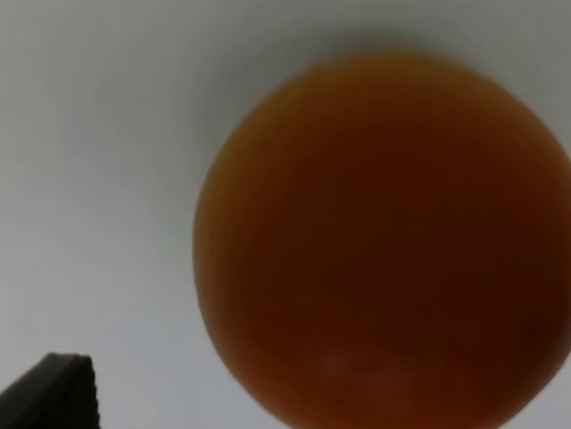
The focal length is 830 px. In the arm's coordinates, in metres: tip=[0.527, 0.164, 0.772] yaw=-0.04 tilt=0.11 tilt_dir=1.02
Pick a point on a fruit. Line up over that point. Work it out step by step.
Fruit: pixel (394, 261)
Going straight down, the gripper lands at: (352, 370)
Gap right in the image ≈ 0.005 m
Gap up in the image ≈ 0.020 m
Image right, in the arm's axes = (cos(yaw), sin(yaw)) = (cos(-0.04), sin(-0.04)) = (0.999, -0.040)
Image up, in the arm's axes = (-sin(yaw), cos(yaw)) = (0.040, 0.999)
Move = gap right · image right + gap up · image up = 0.005 · (0.999, -0.040) + 0.020 · (0.040, 0.999) = (0.006, 0.020) m
Goal = tip + move = (0.527, 0.164) + (0.006, 0.020) = (0.533, 0.184) m
Length of the move = √(0.006² + 0.020²) = 0.021 m
Lined up before moving (within 0.02 m)? 0.021 ≥ 0.02, so no
